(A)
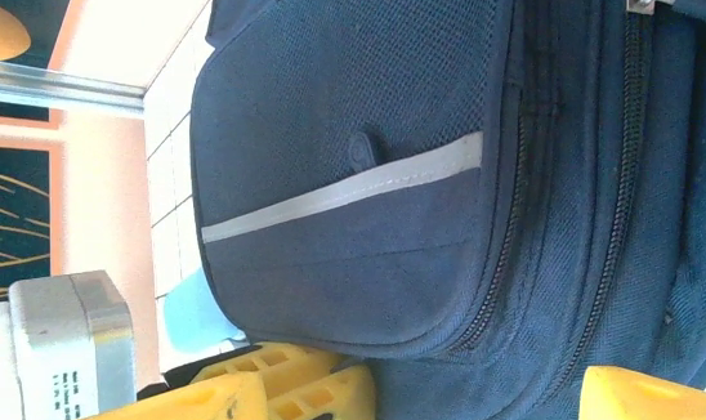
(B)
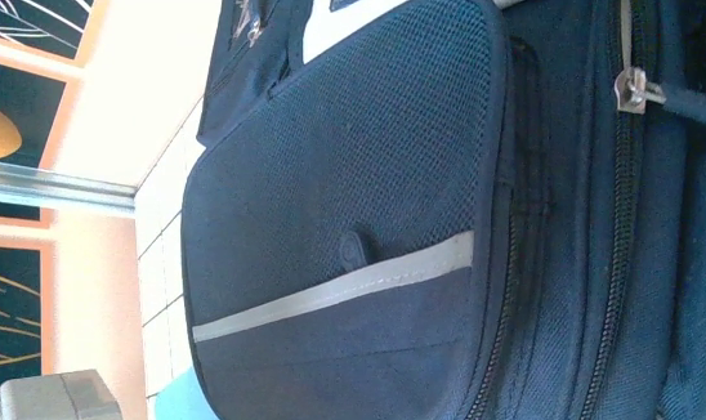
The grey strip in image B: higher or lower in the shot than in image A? lower
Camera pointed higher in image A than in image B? no
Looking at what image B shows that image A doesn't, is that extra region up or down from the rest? up
